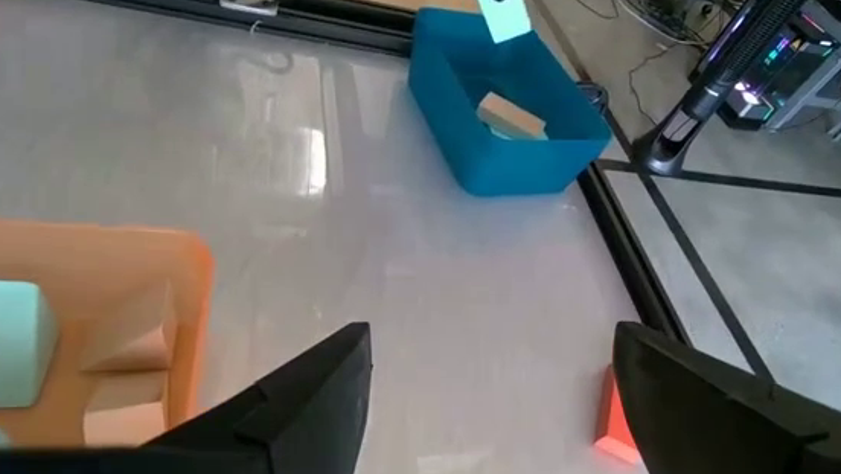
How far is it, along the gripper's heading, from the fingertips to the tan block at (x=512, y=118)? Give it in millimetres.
about 365 mm
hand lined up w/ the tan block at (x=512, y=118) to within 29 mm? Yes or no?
no
